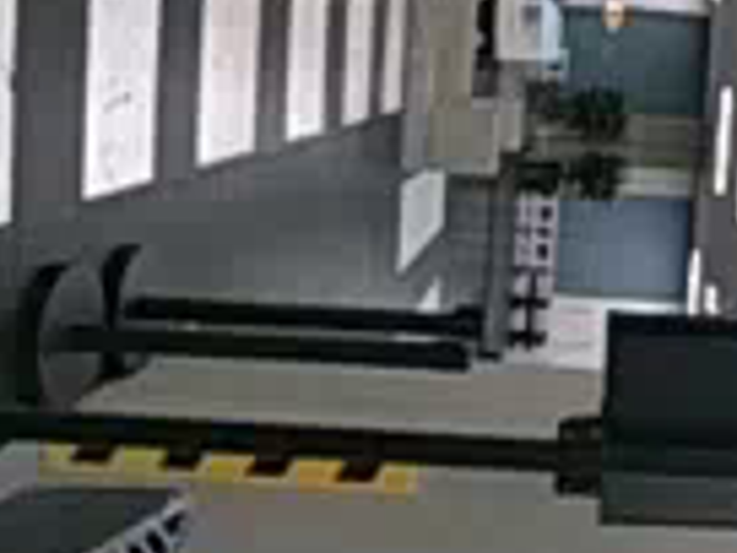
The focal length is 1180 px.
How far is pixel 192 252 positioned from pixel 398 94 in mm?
3352

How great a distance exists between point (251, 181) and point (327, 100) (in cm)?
105.7

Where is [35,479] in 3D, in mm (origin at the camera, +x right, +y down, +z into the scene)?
(-658, 407, 2660)

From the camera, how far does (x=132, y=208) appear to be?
3.073m

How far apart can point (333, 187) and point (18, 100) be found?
2846mm

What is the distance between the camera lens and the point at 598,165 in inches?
482.78

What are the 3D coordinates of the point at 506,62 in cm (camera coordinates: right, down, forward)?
(113.0, -175.3, 950.6)

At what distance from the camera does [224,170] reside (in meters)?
3.764

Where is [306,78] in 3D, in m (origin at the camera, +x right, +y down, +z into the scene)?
(-0.220, -0.751, 4.519)

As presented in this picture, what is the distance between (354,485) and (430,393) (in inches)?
15.84

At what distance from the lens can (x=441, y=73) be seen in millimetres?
7208

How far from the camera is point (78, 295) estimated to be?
275.2 cm

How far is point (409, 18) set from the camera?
6734 millimetres

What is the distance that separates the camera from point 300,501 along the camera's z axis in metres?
2.644

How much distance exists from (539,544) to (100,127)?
4.446 ft

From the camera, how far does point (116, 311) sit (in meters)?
2.951

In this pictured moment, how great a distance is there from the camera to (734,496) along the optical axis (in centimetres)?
180.7

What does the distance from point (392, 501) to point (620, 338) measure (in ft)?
3.101
